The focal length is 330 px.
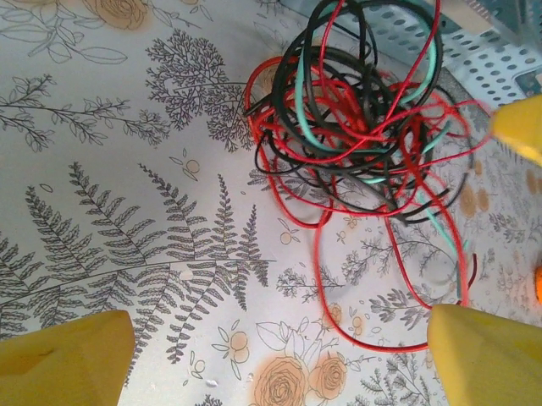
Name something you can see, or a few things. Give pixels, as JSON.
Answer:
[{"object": "cables", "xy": [356, 127]}]

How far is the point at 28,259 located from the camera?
5.23 inches

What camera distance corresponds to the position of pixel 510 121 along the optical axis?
177mm

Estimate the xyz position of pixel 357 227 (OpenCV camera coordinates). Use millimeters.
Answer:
(64, 19, 251)

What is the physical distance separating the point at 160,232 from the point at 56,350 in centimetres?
9.7

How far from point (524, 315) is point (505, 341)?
1.486 feet

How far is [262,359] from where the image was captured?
7.45 inches

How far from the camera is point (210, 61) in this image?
0.194 meters

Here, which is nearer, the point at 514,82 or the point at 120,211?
the point at 120,211

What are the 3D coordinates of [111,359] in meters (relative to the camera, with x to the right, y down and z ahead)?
(-0.041, 0.040, 0.083)

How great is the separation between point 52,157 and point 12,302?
2.39 inches

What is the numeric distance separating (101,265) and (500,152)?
48.5 cm

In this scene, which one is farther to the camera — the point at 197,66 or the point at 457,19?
the point at 457,19

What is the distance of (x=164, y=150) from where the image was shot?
17.2 cm

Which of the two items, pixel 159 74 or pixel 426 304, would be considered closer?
pixel 159 74

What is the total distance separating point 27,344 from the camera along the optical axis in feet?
0.238

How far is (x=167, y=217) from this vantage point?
0.168m

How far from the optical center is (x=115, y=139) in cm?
15.8
